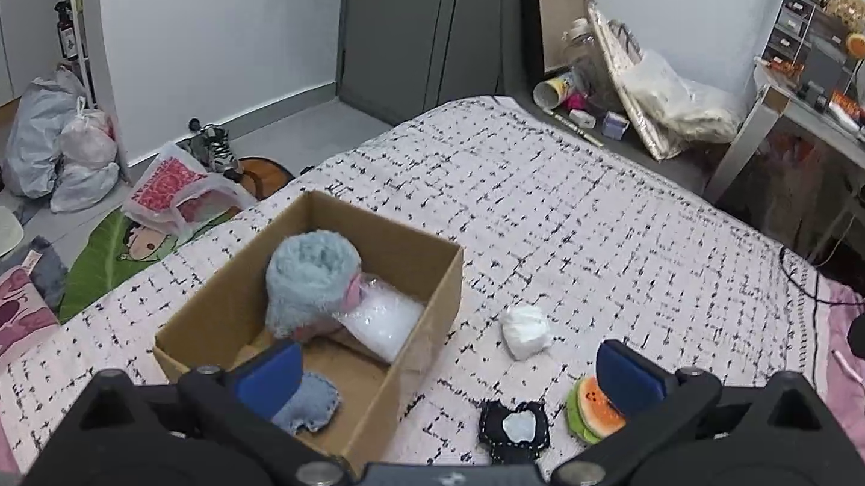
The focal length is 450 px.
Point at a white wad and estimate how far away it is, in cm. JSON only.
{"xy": [526, 332], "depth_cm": 38.2}
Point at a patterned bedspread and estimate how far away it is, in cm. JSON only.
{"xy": [607, 221], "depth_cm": 57.1}
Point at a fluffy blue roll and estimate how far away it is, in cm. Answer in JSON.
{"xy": [312, 281], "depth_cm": 33.8}
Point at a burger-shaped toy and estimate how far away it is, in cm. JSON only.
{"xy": [592, 407], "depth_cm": 32.4}
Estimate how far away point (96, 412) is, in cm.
6.5
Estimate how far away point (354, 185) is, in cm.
54.8
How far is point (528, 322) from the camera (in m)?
0.39
